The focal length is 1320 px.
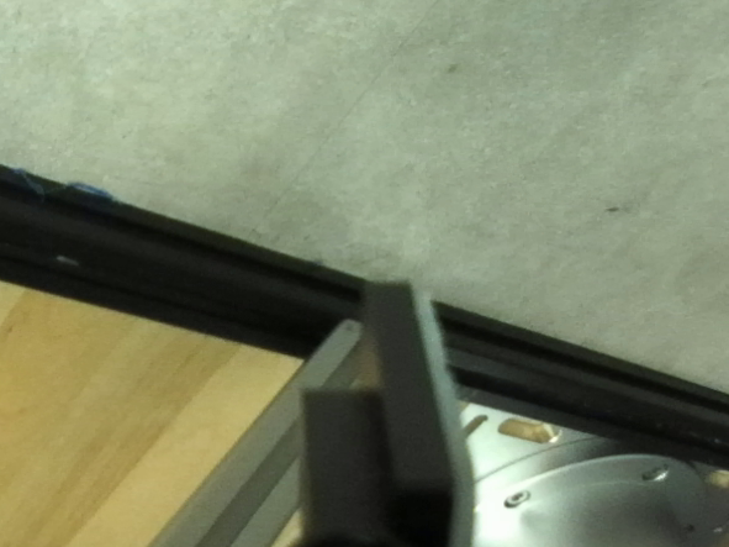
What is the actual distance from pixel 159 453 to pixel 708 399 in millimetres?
204

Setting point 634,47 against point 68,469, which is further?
point 68,469

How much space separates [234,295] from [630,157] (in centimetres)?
12.3

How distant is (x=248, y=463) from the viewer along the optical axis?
300 millimetres

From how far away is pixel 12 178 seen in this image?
0.31 metres

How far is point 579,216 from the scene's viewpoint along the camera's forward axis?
39.5cm

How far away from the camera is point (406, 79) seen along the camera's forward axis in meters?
0.33

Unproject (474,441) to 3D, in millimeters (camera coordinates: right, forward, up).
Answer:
(38, 464, -59)

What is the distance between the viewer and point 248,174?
33.8 cm

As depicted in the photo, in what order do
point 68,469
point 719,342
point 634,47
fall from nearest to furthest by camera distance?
point 634,47 → point 68,469 → point 719,342

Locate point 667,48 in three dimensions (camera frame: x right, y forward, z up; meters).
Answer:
(0.079, 0.357, 0.059)

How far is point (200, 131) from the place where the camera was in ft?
1.06

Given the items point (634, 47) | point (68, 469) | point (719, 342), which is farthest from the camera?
point (719, 342)

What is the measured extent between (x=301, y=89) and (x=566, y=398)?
16.6 cm

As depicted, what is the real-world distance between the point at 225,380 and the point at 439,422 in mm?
294

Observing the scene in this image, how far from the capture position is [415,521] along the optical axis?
0.11 m

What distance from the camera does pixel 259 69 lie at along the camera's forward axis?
315 millimetres

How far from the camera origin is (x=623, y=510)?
1.583ft

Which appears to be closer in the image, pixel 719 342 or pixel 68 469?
pixel 68 469

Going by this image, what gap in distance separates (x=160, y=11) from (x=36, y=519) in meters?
0.20

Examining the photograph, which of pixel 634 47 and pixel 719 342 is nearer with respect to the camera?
pixel 634 47

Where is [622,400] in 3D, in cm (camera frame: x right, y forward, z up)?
(8.7, 45.6, -4.3)

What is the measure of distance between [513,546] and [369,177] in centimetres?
18.6
